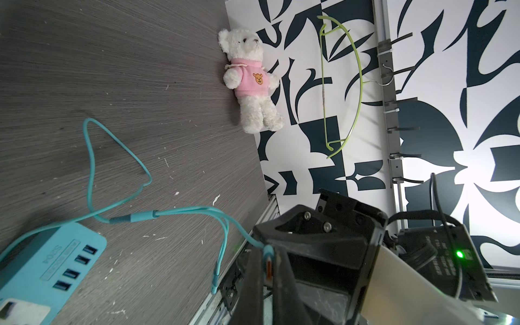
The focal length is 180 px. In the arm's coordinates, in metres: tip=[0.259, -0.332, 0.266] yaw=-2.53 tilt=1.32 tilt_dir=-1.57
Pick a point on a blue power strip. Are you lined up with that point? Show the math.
Blue power strip: pixel (55, 246)
Spot straight below the gripper: (59, 254)
Offset right in the image ~ -0.006 m
Offset up in the image ~ 0.007 m
Image right, in the arm's axes = (cos(yaw), sin(yaw)) = (cos(-2.53), sin(-2.53)) = (-0.819, -0.574)
Image up, in the arm's axes = (-sin(yaw), cos(yaw)) = (0.574, -0.819)
Move = offset right * image right + offset up * image up = -0.006 * (-0.819, -0.574) + 0.007 * (0.574, -0.819) = (0.009, -0.002) m
Target = tip + move = (0.259, -0.332) + (0.009, -0.002) = (0.268, -0.334) m
Distance to move = sqrt(0.009**2 + (-0.002)**2) = 0.009 m
Lined up (within 0.02 m)? 0.009 < 0.02, so yes
